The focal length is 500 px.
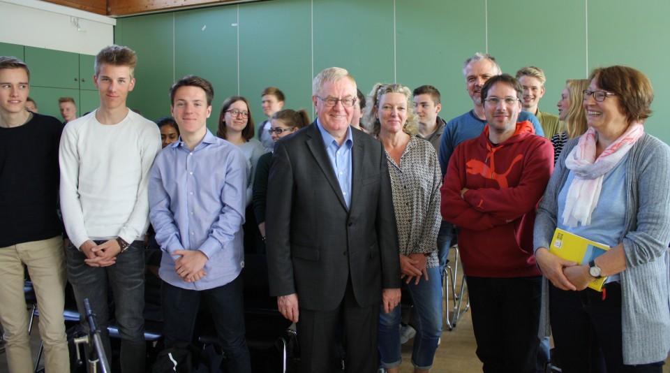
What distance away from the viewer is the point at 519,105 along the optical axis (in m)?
2.13

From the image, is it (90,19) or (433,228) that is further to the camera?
(90,19)

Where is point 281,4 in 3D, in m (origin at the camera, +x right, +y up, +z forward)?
(-0.74, 2.53, 6.91)

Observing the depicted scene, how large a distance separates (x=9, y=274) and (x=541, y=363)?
2582 mm

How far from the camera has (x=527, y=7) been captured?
5.50 meters

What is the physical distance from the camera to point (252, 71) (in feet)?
23.8

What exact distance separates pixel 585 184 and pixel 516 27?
4.37 metres

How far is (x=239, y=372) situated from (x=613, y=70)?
1935 millimetres

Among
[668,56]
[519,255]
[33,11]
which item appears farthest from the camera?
[33,11]

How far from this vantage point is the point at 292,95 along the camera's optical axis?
22.9 ft

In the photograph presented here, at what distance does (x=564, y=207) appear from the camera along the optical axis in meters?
1.85

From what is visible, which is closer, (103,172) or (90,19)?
(103,172)

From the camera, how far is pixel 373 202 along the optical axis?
2.04 m

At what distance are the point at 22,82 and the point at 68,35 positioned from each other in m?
6.15

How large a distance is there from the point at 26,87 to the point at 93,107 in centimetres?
607

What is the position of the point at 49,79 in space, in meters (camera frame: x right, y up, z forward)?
(-4.22, 1.57, 7.32)

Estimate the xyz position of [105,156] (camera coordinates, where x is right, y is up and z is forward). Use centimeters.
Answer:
(-103, 13, 222)

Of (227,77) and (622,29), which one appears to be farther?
(227,77)

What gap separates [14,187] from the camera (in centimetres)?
228

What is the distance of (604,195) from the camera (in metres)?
1.70

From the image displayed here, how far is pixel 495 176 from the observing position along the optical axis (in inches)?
83.4

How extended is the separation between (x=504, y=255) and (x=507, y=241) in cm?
6

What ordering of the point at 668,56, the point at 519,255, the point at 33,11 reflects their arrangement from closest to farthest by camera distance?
the point at 519,255 < the point at 668,56 < the point at 33,11
